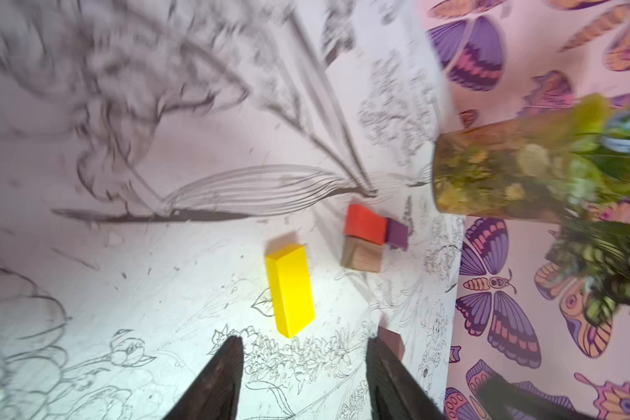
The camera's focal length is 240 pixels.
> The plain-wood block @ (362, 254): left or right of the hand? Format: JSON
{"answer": "right"}
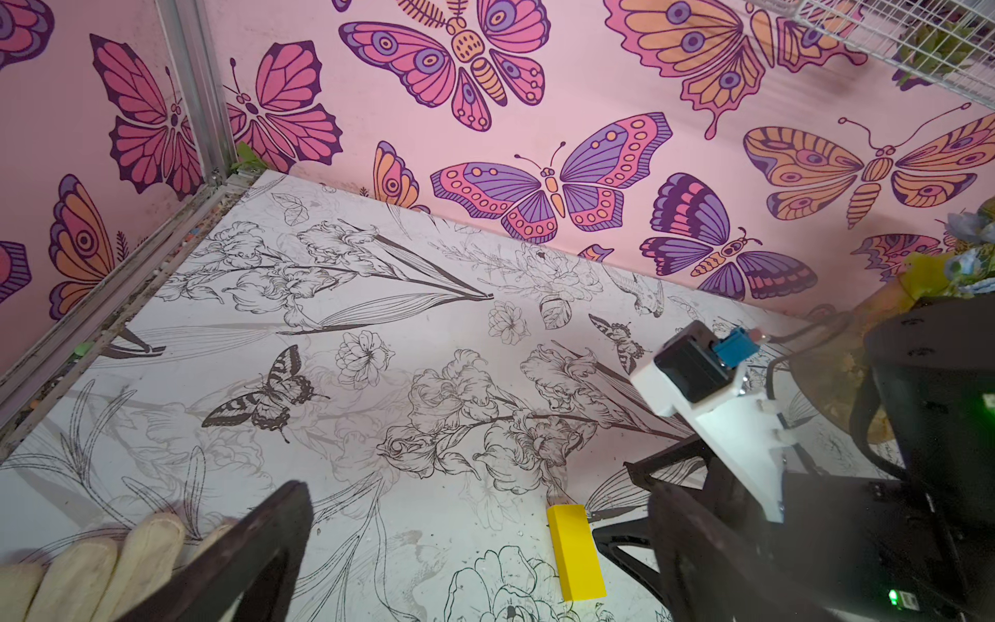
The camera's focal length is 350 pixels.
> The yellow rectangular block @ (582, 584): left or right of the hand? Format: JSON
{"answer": "right"}
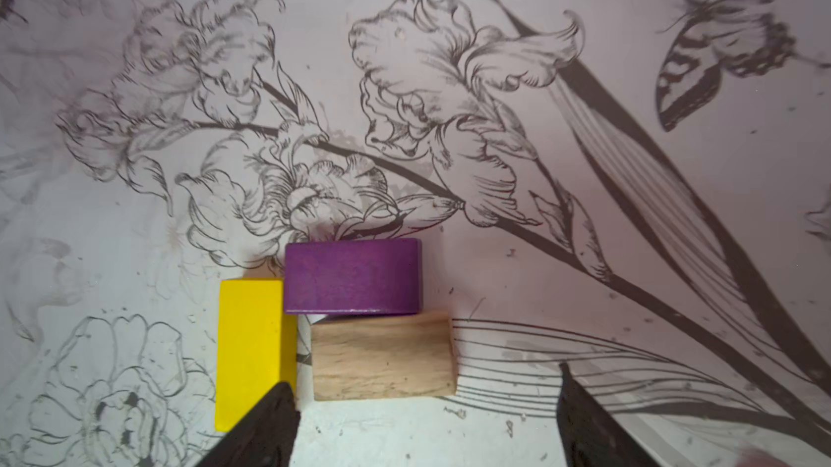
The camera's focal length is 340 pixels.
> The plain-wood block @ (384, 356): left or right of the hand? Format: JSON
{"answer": "left"}
